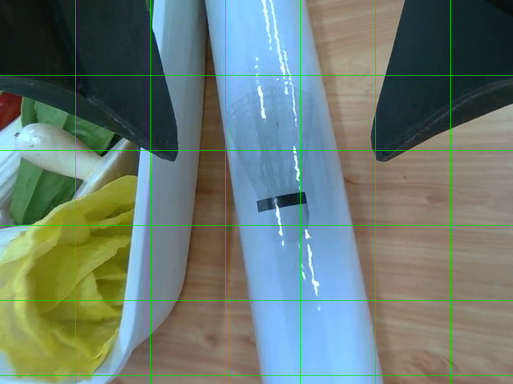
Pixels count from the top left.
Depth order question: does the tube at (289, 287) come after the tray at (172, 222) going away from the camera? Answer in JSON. {"result": false}
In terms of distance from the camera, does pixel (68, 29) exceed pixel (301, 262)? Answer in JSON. {"result": false}
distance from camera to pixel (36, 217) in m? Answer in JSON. {"result_m": 0.295}
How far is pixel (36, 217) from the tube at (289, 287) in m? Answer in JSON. {"result_m": 0.238}
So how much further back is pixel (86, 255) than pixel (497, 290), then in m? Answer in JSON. {"result_m": 0.029}
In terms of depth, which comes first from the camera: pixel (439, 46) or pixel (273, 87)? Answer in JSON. {"result": "pixel (439, 46)"}
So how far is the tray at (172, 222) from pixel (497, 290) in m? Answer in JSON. {"result_m": 0.197}
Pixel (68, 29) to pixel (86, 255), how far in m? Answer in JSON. {"result_m": 0.172}
